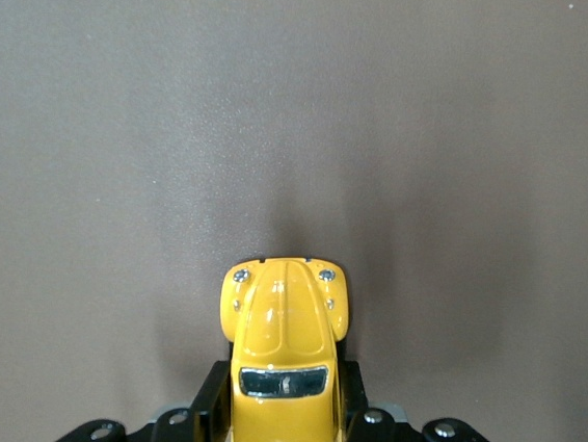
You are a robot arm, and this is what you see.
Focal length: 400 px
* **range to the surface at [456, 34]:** 153 mm
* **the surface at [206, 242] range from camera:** 161 mm
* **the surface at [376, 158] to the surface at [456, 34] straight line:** 56 mm
